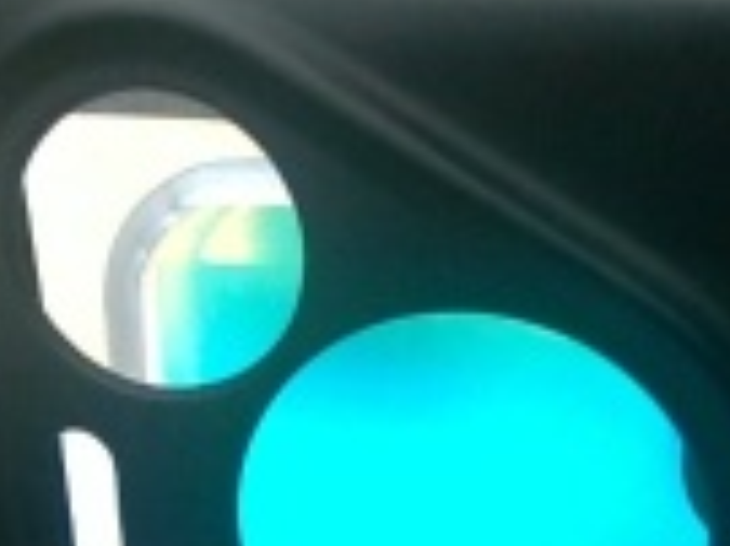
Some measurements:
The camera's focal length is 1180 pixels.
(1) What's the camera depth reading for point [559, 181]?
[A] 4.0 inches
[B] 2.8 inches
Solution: B
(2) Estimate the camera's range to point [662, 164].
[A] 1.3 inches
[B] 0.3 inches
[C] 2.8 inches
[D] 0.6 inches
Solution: C
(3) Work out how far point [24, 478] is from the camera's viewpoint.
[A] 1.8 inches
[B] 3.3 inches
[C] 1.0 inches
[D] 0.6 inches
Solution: B
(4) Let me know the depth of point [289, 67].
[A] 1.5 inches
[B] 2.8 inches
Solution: B
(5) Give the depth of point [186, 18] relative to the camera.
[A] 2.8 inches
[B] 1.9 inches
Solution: A
